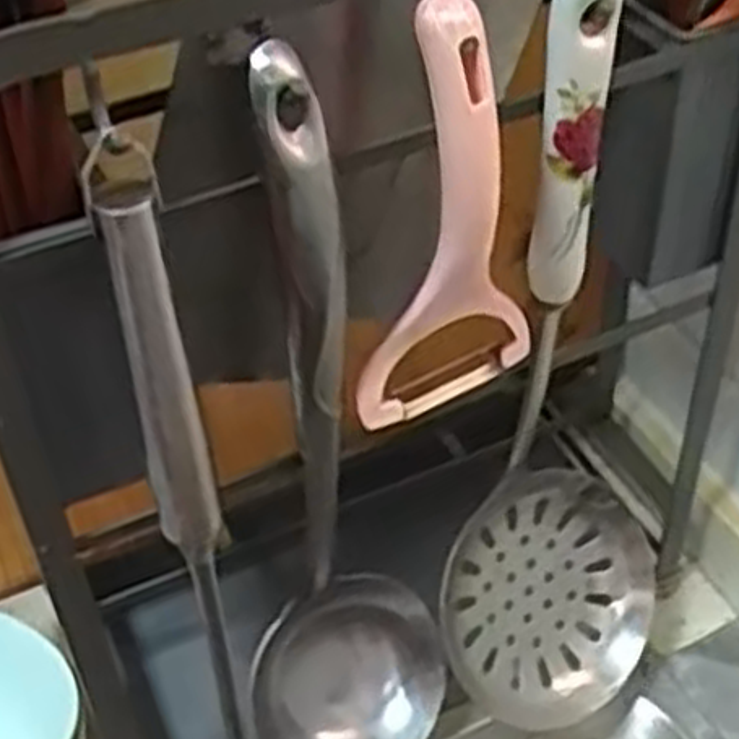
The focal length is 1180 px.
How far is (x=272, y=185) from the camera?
336 millimetres

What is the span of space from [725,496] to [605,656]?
11.9 centimetres

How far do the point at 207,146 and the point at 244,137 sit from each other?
13mm

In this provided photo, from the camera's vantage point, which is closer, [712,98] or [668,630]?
[712,98]

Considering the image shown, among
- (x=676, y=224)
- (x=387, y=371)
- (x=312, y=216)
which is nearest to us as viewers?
(x=312, y=216)

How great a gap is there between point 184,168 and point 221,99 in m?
0.034

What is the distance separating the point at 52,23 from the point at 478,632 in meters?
0.343

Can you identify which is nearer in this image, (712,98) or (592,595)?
(712,98)

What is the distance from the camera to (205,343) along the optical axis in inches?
19.38

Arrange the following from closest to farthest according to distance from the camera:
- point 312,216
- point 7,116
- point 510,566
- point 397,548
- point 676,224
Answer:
1. point 7,116
2. point 312,216
3. point 676,224
4. point 510,566
5. point 397,548

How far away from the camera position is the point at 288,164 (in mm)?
331

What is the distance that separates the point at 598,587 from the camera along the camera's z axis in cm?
55.8

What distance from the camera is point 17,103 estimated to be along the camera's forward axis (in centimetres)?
30.2

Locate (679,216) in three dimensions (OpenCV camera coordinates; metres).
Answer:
(0.121, -0.059, 0.460)

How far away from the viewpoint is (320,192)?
0.342m

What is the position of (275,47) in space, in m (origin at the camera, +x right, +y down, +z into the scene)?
(-0.026, -0.088, 0.321)

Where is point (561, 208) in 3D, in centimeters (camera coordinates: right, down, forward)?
(6.3, -5.3, 39.1)

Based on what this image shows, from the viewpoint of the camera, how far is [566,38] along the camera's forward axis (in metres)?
0.354

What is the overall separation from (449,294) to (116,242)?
0.116m

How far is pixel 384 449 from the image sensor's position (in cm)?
61.7

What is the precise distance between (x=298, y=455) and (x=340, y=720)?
148 mm

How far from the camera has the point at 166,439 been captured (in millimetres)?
369
